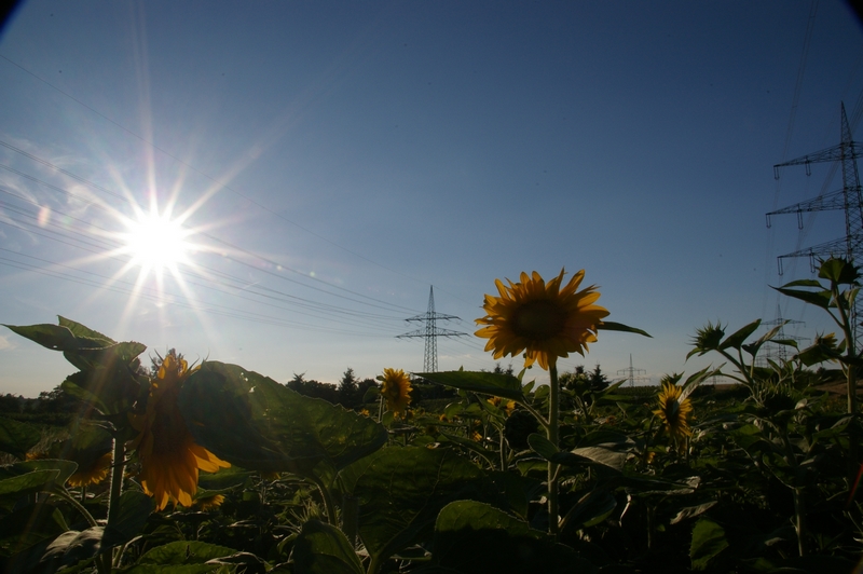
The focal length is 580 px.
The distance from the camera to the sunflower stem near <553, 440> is 40.4 inches.
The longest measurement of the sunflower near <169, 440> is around 7.8 inches.
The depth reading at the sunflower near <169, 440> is 30.5 inches.
